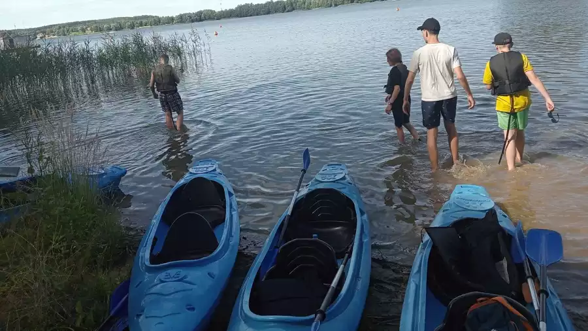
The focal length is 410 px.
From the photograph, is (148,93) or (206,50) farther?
(206,50)

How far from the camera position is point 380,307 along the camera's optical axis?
3.56 m

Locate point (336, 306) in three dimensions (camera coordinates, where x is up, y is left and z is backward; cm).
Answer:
(-100, -30, -293)

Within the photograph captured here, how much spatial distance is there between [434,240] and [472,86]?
8.51m

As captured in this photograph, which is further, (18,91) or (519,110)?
(18,91)

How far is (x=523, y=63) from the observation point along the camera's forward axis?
198 inches

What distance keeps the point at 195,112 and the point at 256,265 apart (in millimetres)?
8576

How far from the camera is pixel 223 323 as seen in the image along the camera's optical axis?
353 centimetres

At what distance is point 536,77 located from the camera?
16.4 ft

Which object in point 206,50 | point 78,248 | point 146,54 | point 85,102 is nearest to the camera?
point 78,248

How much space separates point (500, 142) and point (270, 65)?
1297 centimetres

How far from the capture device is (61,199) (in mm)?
4391

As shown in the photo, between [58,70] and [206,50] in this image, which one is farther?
[206,50]

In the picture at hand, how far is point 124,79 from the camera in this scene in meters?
17.5

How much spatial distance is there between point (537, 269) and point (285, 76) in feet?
42.8

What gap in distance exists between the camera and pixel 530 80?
505cm

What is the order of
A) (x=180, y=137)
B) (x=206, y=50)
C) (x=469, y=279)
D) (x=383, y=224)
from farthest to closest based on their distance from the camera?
(x=206, y=50)
(x=180, y=137)
(x=383, y=224)
(x=469, y=279)

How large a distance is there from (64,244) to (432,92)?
4.70m

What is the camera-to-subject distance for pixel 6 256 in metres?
3.97

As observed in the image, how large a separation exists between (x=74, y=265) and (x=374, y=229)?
10.5 feet

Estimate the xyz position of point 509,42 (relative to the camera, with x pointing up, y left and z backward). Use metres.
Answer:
(1.51, -2.64, -5.04)

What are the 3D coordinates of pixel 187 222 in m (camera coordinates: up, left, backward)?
(-0.57, 1.06, -4.12)

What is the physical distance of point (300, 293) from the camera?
309 centimetres
